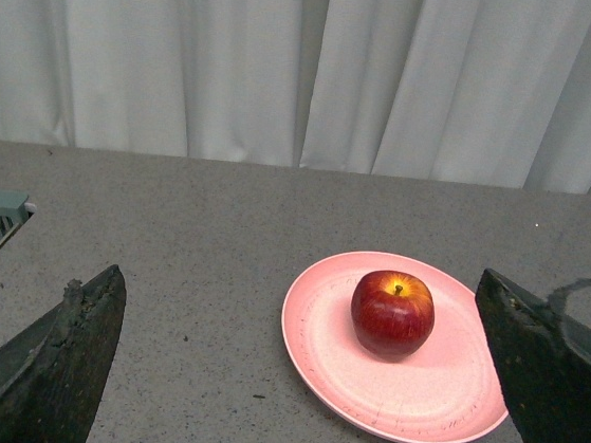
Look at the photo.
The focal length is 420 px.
Between the apple and the image centre, which has the larger pixel x-coordinate, the centre or the object?
the object
From the viewpoint of someone looking out from the camera, is the apple on their right or left?
right
